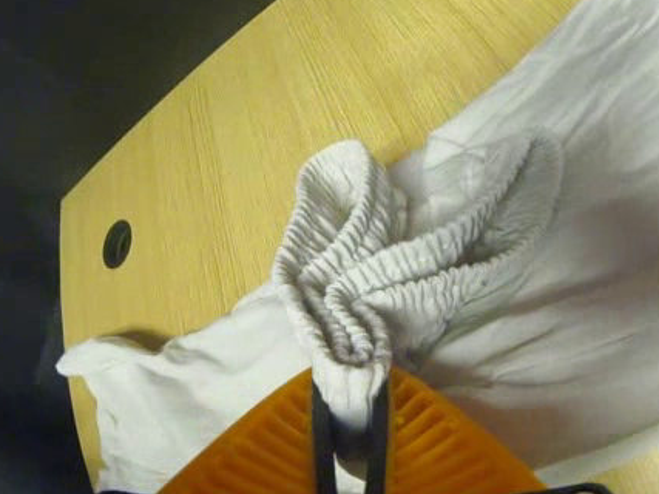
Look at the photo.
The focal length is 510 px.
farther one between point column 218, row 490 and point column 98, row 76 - point column 98, row 76
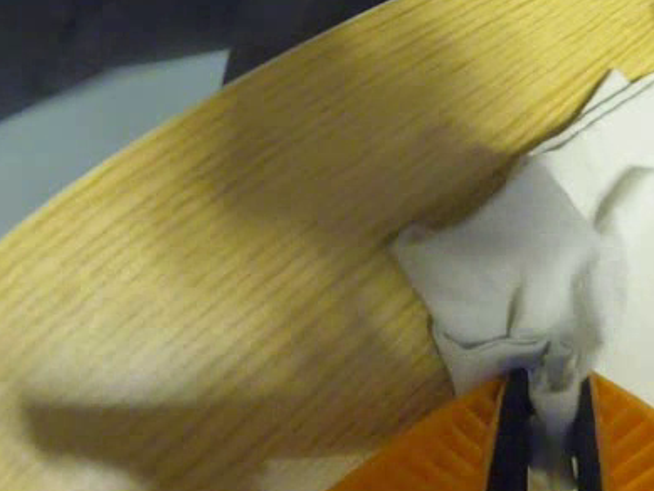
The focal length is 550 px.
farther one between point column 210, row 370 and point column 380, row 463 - point column 210, row 370
